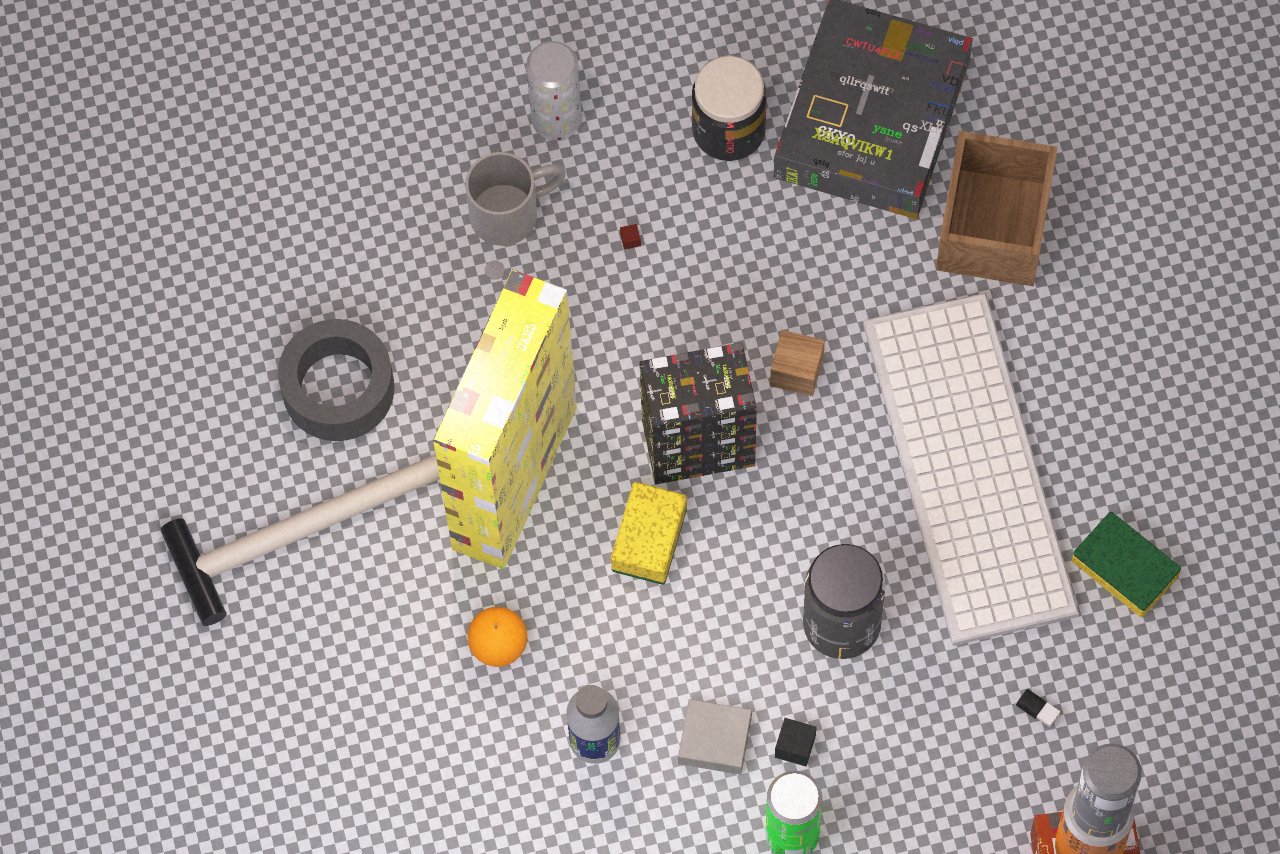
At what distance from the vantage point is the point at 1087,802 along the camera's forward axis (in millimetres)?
3904

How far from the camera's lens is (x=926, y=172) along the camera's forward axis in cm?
438.3

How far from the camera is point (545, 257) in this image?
441.6 centimetres

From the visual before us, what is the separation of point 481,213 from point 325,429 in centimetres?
27.3

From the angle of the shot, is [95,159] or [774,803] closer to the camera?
[774,803]

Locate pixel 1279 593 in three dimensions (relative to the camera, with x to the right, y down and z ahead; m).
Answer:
(0.640, 0.167, 4.270)

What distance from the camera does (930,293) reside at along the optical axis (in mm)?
4394

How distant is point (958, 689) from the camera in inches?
166.88

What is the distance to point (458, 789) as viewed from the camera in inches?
165.75

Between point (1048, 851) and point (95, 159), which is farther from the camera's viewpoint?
point (95, 159)

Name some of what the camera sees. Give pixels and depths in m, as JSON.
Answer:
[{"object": "sponge", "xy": [649, 533], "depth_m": 4.261}, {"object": "box", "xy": [507, 419], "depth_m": 4.020}]

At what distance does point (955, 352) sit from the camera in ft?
14.277

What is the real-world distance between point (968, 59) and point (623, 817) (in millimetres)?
890

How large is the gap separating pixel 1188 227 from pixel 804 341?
0.428 meters

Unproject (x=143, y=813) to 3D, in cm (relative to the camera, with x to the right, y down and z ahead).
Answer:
(-48.9, 38.1, 420.7)

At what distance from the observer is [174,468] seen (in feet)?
14.233

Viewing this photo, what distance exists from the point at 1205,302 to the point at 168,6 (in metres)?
1.137
